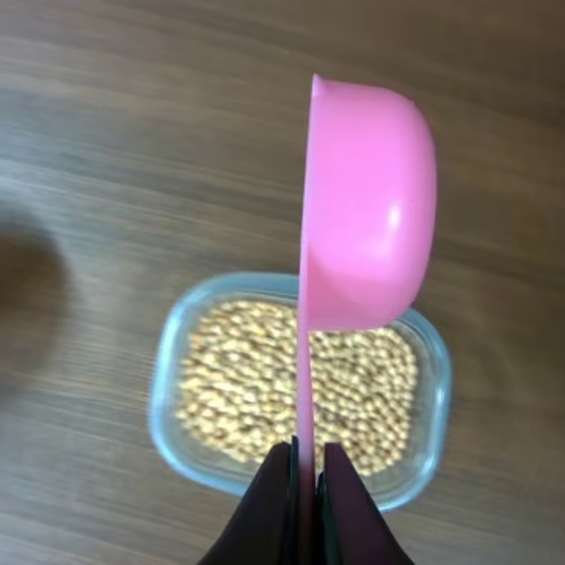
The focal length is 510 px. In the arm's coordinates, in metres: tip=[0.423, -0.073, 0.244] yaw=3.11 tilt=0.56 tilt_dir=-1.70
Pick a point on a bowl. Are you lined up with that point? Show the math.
Bowl: at (200, 463)
Going straight down, the gripper lands at: (288, 386)
Error right in the picture ≈ -0.048 m
Error up in the picture ≈ -0.041 m
Picture right, in the arm's axes = (cos(yaw), sin(yaw)) = (cos(3.11), sin(3.11)) = (-1.000, 0.032)
Picture up, in the arm's axes = (-sin(yaw), cos(yaw)) = (-0.032, -1.000)
Move = error right · picture right + error up · picture up = -0.048 · (-1.000, 0.032) + (-0.041) · (-0.032, -1.000) = (0.049, 0.039) m
New position = tip + move = (0.423, -0.073) + (0.049, 0.039) = (0.472, -0.034) m
Distance to move = √(0.049² + 0.039²) = 0.063 m
Lined up (within 0.02 m)? 0.063 ≥ 0.02, so no
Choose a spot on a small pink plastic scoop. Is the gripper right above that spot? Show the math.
Small pink plastic scoop: at (371, 156)
Going straight down, the gripper lands at: (288, 386)
Error right in the picture ≈ 0.015 m
Error up in the picture ≈ 0.066 m
Picture right, in the arm's axes = (cos(yaw), sin(yaw)) = (cos(3.11), sin(3.11)) = (-1.000, 0.032)
Picture up, in the arm's axes = (-sin(yaw), cos(yaw)) = (-0.032, -1.000)
Move = error right · picture right + error up · picture up = 0.015 · (-1.000, 0.032) + 0.066 · (-0.032, -1.000) = (-0.017, -0.066) m
New position = tip + move = (0.423, -0.073) + (-0.017, -0.066) = (0.406, -0.139) m
Distance to move = √((-0.017)² + (-0.066)²) = 0.068 m
Lined up (within 0.02 m)? 0.068 ≥ 0.02, so no
